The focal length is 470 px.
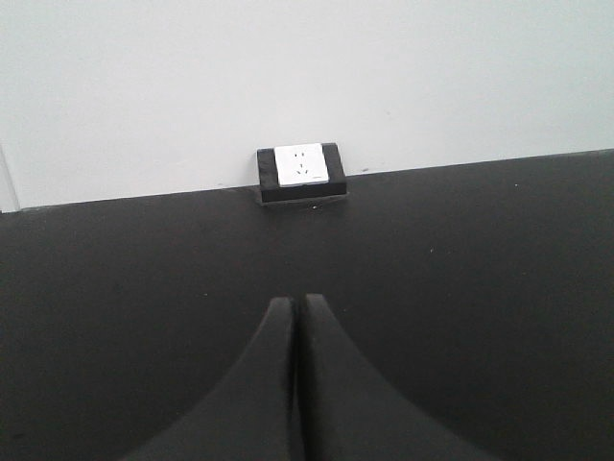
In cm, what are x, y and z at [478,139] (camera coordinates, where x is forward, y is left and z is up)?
(89.3, -34.1, 12.8)

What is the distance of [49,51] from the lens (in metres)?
0.739

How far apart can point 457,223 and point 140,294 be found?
1.440 feet

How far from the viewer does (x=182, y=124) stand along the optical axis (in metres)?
0.811

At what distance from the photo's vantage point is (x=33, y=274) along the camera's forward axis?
620 millimetres

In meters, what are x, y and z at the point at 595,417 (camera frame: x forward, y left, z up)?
(0.366, -0.230, -0.161)

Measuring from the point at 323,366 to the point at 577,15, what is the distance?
37.17 inches

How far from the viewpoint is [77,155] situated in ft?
2.657

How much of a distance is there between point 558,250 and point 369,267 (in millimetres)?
239

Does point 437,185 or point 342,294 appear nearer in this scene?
point 342,294

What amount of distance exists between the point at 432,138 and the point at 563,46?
0.270 meters

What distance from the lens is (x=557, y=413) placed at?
0.371 meters

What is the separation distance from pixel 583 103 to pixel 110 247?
865 mm

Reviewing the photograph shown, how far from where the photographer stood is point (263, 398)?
0.077 metres

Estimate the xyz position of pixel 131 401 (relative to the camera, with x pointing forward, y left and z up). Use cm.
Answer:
(40.9, 14.1, -16.6)

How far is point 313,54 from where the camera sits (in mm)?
790

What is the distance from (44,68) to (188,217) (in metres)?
0.322

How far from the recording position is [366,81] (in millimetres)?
821

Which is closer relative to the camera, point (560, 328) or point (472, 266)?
point (560, 328)

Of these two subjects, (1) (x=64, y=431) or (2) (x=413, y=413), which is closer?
(2) (x=413, y=413)

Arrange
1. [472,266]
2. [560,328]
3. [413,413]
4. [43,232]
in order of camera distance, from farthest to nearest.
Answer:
[43,232] → [472,266] → [560,328] → [413,413]

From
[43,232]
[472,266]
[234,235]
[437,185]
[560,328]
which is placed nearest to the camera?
[560,328]

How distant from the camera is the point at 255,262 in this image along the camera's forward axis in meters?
0.613
